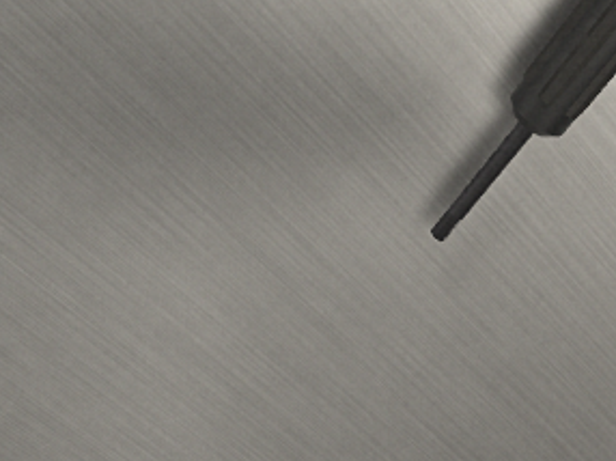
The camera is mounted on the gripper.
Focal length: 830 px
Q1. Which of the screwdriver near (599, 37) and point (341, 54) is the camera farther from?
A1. point (341, 54)

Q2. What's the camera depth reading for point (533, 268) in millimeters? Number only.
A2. 251

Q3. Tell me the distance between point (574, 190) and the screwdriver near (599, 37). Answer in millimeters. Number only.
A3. 58

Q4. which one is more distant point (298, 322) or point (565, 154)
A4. point (298, 322)

